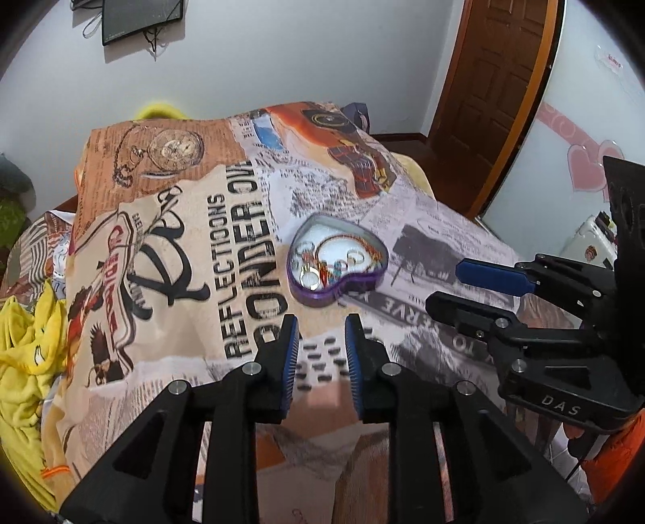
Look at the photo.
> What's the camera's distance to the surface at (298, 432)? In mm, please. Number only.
142
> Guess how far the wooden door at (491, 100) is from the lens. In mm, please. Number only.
1200
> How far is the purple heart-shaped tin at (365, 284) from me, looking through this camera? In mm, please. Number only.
245
